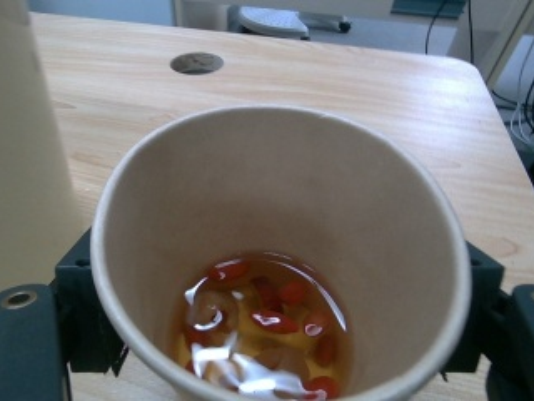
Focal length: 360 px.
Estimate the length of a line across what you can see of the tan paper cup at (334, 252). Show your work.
Actual size ≈ 7.0 cm
Opposite edges: (92, 252), (466, 252)
Size in pixels = 466 - 92 = 374 px
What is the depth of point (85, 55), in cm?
35.0
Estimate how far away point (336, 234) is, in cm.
11.2
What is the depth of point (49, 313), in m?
0.06
